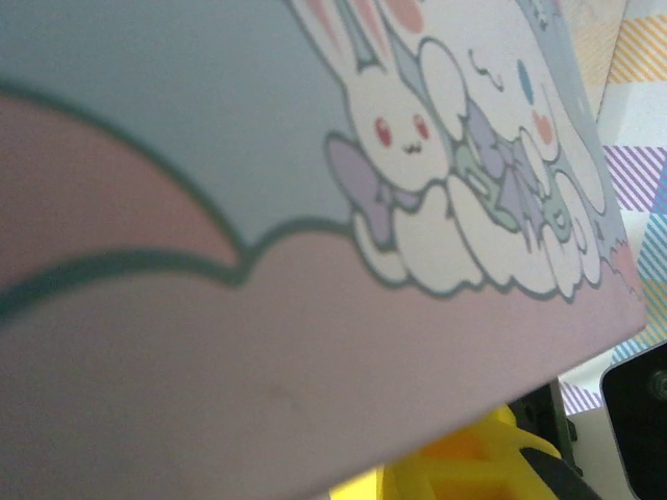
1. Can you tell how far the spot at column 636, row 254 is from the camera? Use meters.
Estimated at 0.553 meters.
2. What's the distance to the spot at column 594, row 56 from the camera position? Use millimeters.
460 millimeters or so.
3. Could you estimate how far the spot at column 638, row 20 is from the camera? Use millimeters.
Looks like 561 millimeters.
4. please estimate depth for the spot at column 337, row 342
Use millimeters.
48 millimeters or so.
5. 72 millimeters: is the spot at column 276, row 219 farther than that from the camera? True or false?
False.
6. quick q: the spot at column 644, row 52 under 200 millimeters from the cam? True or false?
False.
